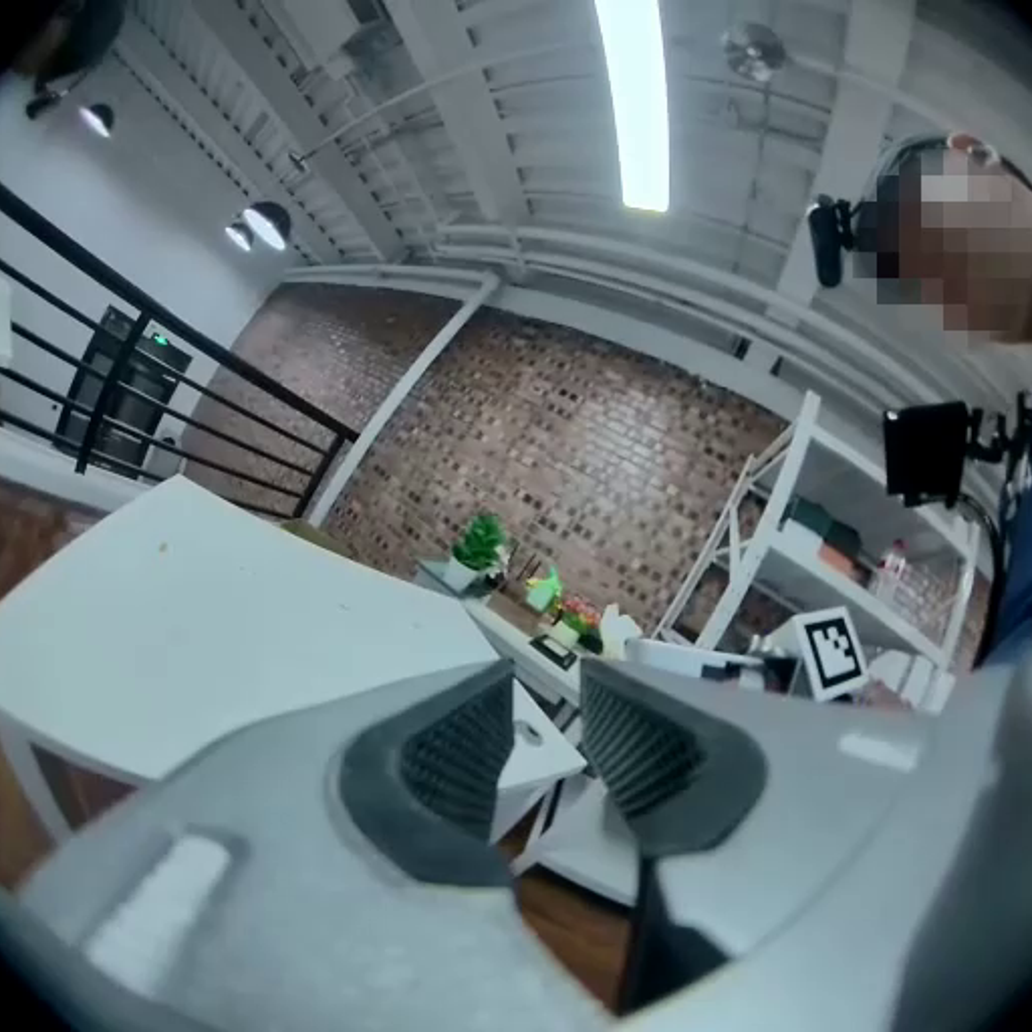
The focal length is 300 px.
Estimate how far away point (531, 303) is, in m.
2.018
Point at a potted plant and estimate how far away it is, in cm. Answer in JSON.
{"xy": [474, 553], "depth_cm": 96.6}
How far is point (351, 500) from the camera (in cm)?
195.7
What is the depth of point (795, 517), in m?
0.782
